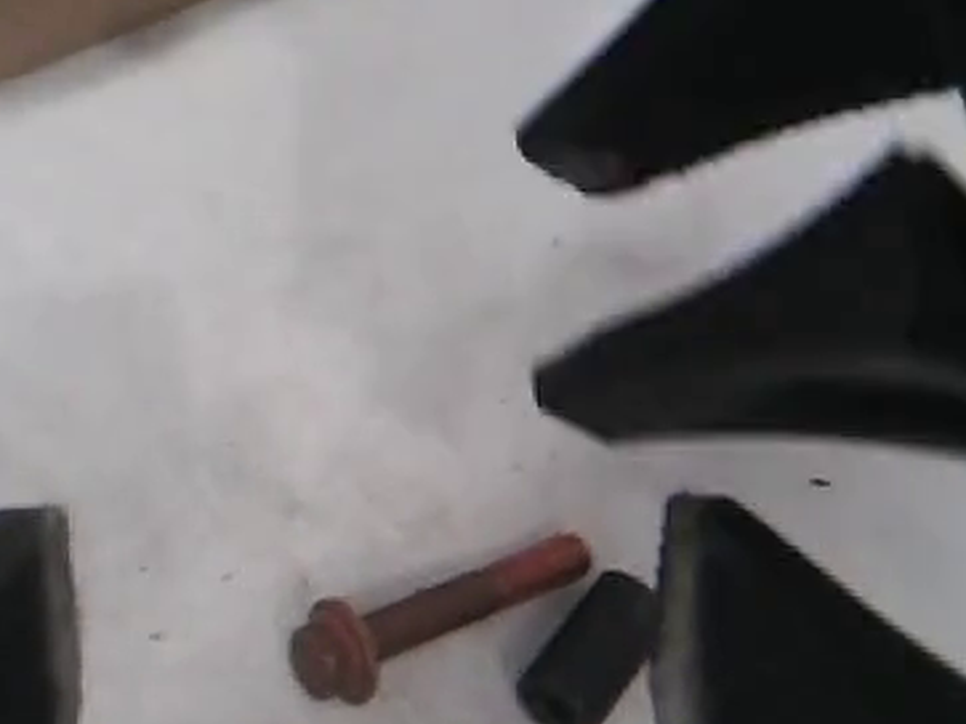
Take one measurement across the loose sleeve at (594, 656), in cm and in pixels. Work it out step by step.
Real size ≈ 1.8 cm
Edge pixels: (556, 628), (628, 682)
Apparent size = √((628 − 556)² + (682 − 628)²) = 90 px
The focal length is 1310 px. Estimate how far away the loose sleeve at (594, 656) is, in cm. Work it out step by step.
Depth = focal length × real size / apparent size = 1310 × 1.8 / 90 = 26.2 cm
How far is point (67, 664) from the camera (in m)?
0.116
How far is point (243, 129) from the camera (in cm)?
30.5
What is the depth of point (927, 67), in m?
0.215
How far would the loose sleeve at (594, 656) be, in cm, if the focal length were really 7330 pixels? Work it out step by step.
Depth = focal length × real size / apparent size = 7330 × 1.8 / 90 = 146.6 cm
